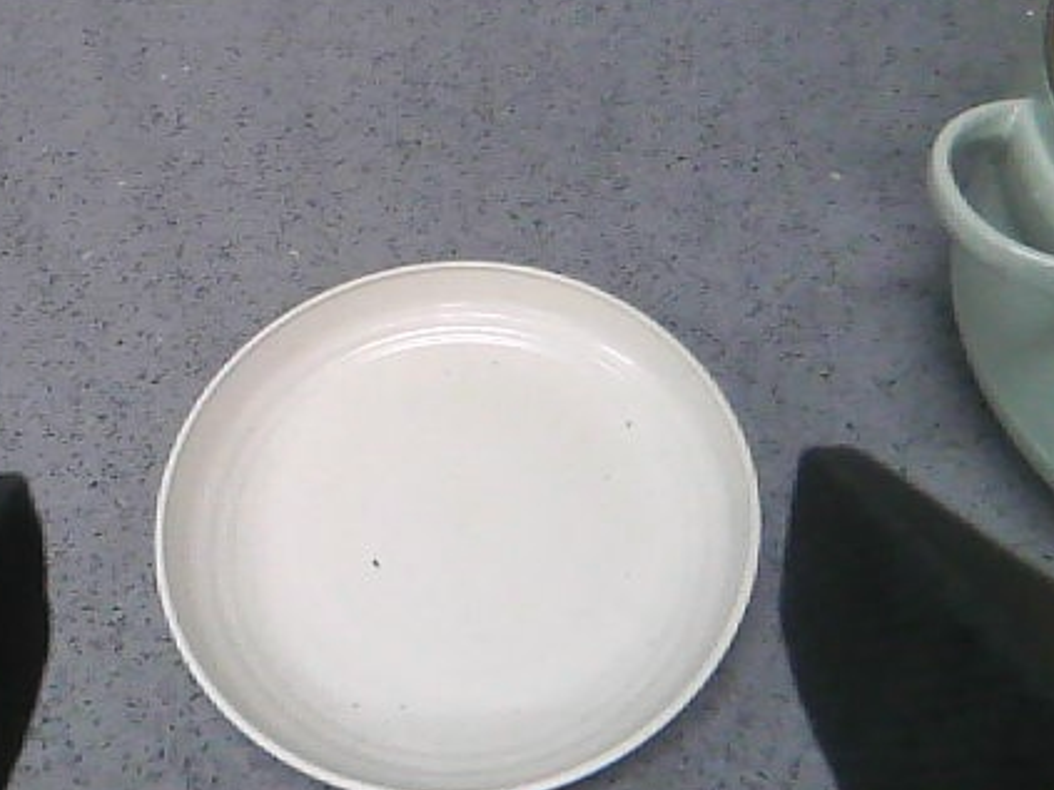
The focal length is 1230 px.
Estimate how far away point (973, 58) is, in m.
0.561
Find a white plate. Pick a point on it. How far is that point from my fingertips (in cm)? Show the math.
Where the fingertips would meet: at (417, 538), depth ≈ 12.0 cm
White plate: at (459, 519), depth ≈ 41.4 cm
Ahead = object depth − fingertip depth = 41.4 − 12.0 = 29.4 cm
Right of the fingertips ≈ 1.5 cm
Down from the fingertips ≈ 6.7 cm
Total distance = √(ahead² + right² + down²) = √(29.4² + 1.5² + 6.7²) = 30.2 cm
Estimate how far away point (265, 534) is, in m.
0.415
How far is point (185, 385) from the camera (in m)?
0.475
